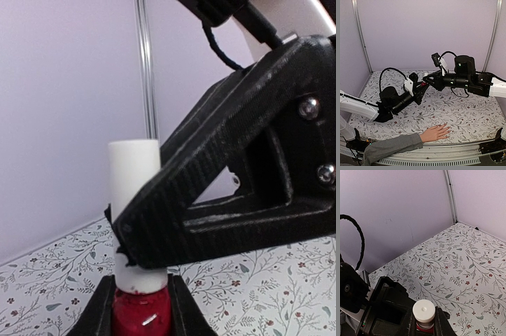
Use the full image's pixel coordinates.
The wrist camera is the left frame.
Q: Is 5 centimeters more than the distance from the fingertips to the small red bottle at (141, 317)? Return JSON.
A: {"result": true}
